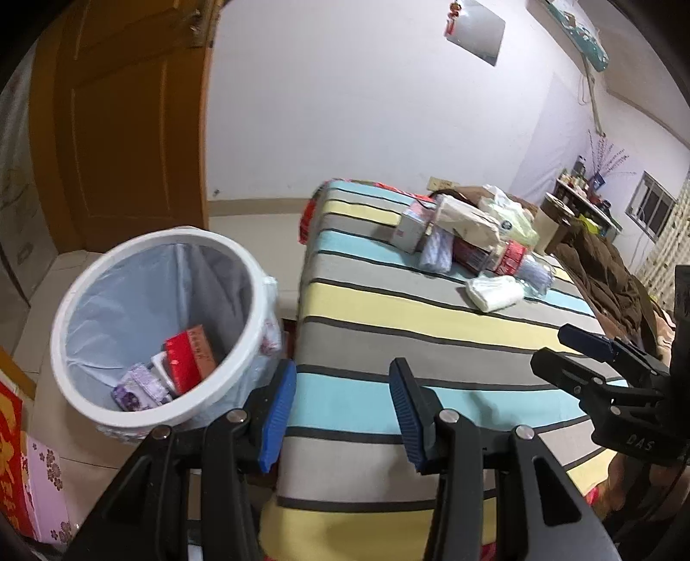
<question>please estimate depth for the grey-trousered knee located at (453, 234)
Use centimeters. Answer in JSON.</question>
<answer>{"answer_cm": null}</answer>
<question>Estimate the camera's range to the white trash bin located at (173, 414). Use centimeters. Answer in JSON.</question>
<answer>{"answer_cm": 13.7}</answer>
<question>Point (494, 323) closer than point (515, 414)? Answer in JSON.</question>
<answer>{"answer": false}</answer>
